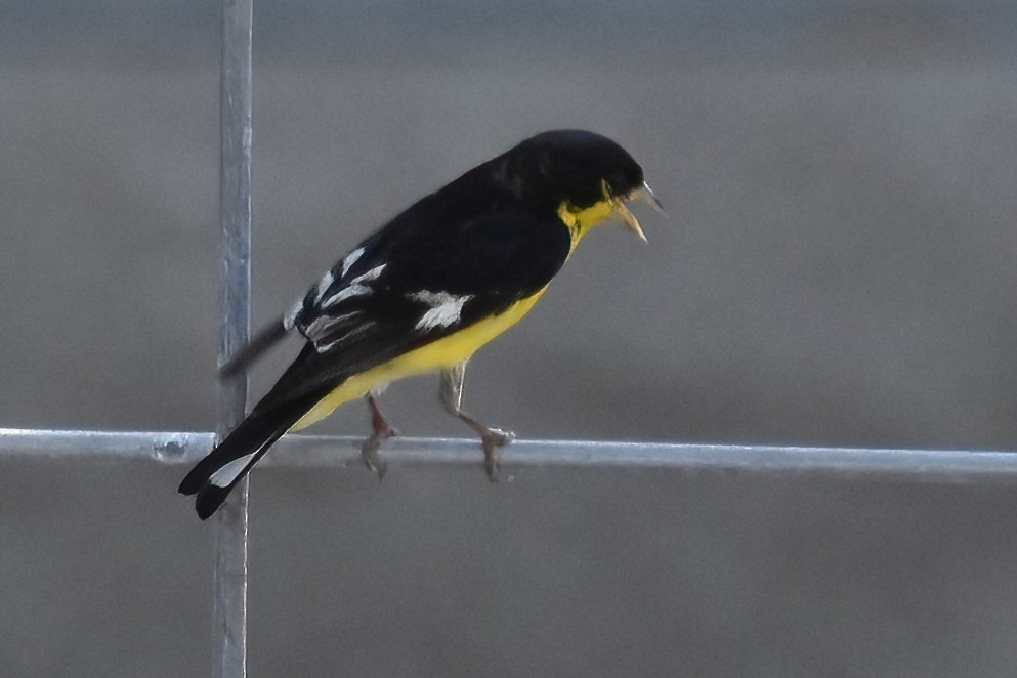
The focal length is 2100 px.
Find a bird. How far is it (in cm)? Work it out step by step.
Pixel: (429, 297)
Edges: (179, 490), (618, 145)
Span in pixels = √((618 - 179)² + (490 - 145)²) = 558 px
Real span ≈ 10.3 cm
Depth = focal length · real span / span in pixels = 2100 · 10.3 / 558 = 38.8 cm
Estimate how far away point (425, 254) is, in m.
0.392
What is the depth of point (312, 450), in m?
0.327
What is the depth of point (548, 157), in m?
0.410
